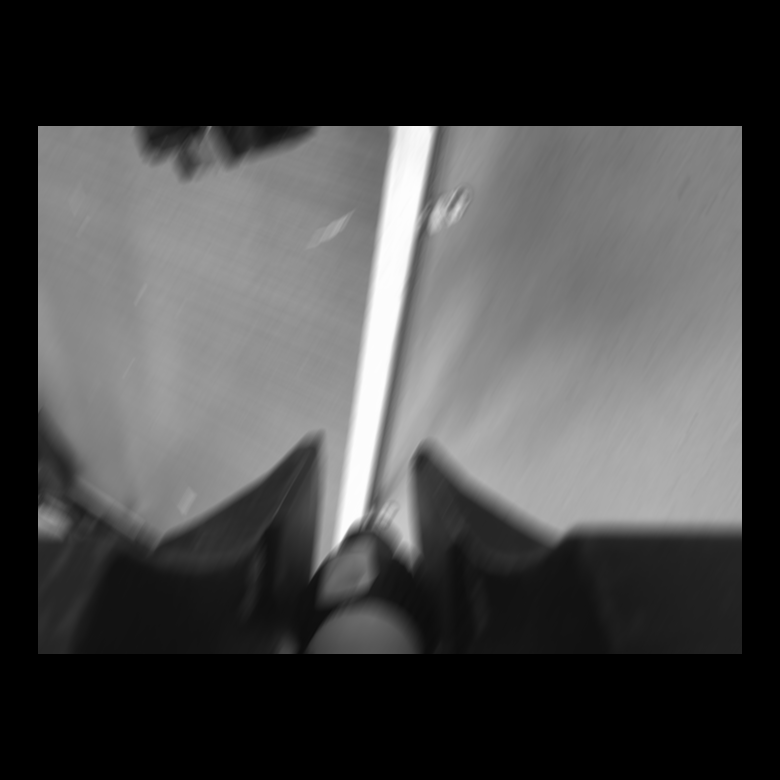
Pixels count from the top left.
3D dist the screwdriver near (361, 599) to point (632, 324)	0.139 metres.
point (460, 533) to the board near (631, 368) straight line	0.131 metres.
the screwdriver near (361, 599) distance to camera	0.086 metres.
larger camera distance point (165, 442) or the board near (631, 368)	Point (165, 442).
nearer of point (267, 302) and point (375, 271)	Point (375, 271).
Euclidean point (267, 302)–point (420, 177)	0.116 metres.
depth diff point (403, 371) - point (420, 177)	0.049 metres.
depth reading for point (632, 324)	0.170 metres.
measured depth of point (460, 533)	0.077 metres.
